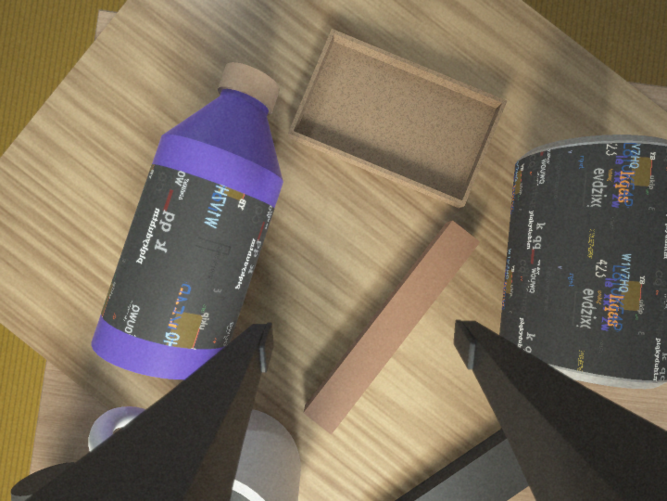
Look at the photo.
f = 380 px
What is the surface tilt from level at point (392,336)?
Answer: Around 0 deg.
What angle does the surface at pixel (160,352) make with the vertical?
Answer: Around 70 deg.
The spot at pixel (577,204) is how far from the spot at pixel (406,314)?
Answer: Around 103 millimeters.
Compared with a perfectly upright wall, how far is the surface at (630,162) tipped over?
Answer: Around 76 deg.
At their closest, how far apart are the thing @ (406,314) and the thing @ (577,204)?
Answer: Around 15 millimeters.
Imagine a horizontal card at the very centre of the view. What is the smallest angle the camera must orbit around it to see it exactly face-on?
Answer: Around 1 deg.
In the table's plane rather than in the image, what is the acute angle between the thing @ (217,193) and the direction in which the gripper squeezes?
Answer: Around 71 deg.
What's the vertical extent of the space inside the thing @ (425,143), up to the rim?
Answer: Around 8 millimeters.
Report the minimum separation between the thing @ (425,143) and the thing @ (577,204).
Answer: Around 18 millimeters.
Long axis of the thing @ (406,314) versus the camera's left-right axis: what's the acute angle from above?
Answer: Around 52 deg.
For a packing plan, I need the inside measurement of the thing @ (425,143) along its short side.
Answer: Around 63 millimeters.
